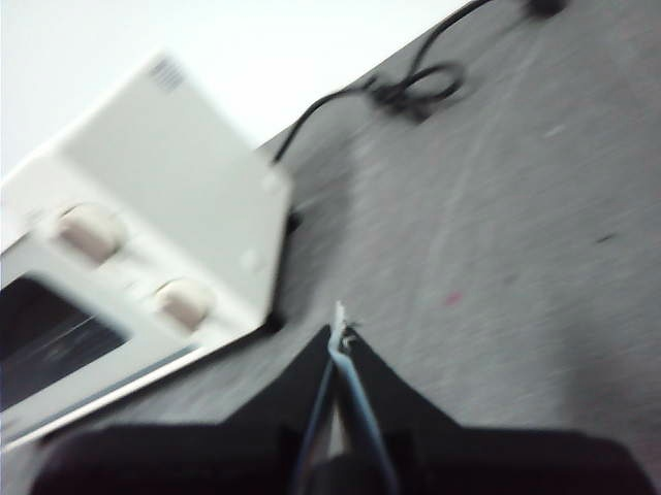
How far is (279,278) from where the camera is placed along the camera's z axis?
43.3cm

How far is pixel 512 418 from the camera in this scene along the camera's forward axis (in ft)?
0.700

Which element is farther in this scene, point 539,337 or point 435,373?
point 435,373

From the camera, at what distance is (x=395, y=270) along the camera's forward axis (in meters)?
0.339

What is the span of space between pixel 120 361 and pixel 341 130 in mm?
382

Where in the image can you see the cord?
(413, 87)

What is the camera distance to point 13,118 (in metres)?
0.803

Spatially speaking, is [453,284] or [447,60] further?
[447,60]

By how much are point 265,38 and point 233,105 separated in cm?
12.5

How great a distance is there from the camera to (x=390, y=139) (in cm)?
49.9

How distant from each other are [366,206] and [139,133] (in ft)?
0.655

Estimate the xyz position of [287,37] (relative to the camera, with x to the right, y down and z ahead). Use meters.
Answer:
(-0.076, -0.313, 0.700)

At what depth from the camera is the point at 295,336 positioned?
356mm

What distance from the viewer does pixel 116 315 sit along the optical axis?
13.40 inches

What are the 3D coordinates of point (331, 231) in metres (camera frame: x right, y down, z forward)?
(-0.007, -0.014, 0.438)

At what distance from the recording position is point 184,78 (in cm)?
40.1

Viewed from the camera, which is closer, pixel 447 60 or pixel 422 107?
pixel 422 107

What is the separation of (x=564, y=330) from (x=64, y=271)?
0.307 metres
